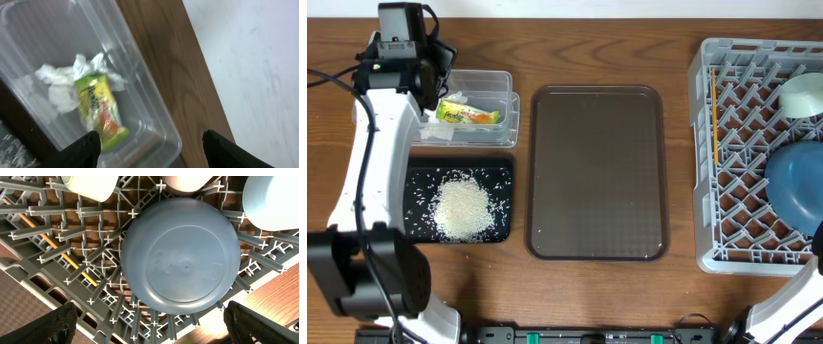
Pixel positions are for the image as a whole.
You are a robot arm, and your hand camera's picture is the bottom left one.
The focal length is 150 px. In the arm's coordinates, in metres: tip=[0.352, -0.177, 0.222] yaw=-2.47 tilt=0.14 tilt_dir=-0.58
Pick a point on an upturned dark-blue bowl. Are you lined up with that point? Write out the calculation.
Upturned dark-blue bowl: at (179, 255)
Where the gripper would land: (152, 258)
Error right in the picture ≈ 0.039 m
Error up in the picture ≈ 0.004 m
Picture right, in the arm's axes = (cos(yaw), sin(yaw)) = (cos(-2.47), sin(-2.47)) = (-0.783, -0.622)
Picture up, in the arm's axes = (-sin(yaw), cos(yaw)) = (0.622, -0.783)
Move = error right · picture right + error up · picture up = 0.039 · (-0.783, -0.622) + 0.004 · (0.622, -0.783) = (-0.028, -0.027) m
New position = tip + move = (0.352, -0.177) + (-0.028, -0.027) = (0.324, -0.204) m
Length of the move = √((-0.028)² + (-0.027)²) = 0.039 m
Lined up (within 0.02 m)? 0.039 ≥ 0.02, so no
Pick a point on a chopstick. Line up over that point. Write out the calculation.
Chopstick: at (68, 258)
Where the gripper would land: (152, 258)
Error right in the picture ≈ -0.179 m
Error up in the picture ≈ -0.030 m
Picture right, in the arm's axes = (cos(yaw), sin(yaw)) = (cos(-2.47), sin(-2.47)) = (-0.783, -0.622)
Picture up, in the arm's axes = (-sin(yaw), cos(yaw)) = (0.622, -0.783)
Move = error right · picture right + error up · picture up = -0.179 · (-0.783, -0.622) + (-0.030) · (0.622, -0.783) = (0.121, 0.135) m
New position = tip + move = (0.352, -0.177) + (0.121, 0.135) = (0.473, -0.042) m
Length of the move = √(0.121² + 0.135²) = 0.181 m
Lined up before moving (within 0.02 m)? 0.181 ≥ 0.02, so no
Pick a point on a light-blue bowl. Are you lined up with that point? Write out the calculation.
Light-blue bowl: at (271, 199)
Where the gripper would land: (152, 258)
Error right in the picture ≈ 0.152 m
Error up in the picture ≈ 0.079 m
Picture right, in the arm's axes = (cos(yaw), sin(yaw)) = (cos(-2.47), sin(-2.47)) = (-0.783, -0.622)
Picture up, in the arm's axes = (-sin(yaw), cos(yaw)) = (0.622, -0.783)
Move = error right · picture right + error up · picture up = 0.152 · (-0.783, -0.622) + 0.079 · (0.622, -0.783) = (-0.070, -0.156) m
New position = tip + move = (0.352, -0.177) + (-0.070, -0.156) = (0.282, -0.333) m
Length of the move = √((-0.070)² + (-0.156)²) = 0.171 m
Lined up (within 0.02 m)? 0.171 ≥ 0.02, so no
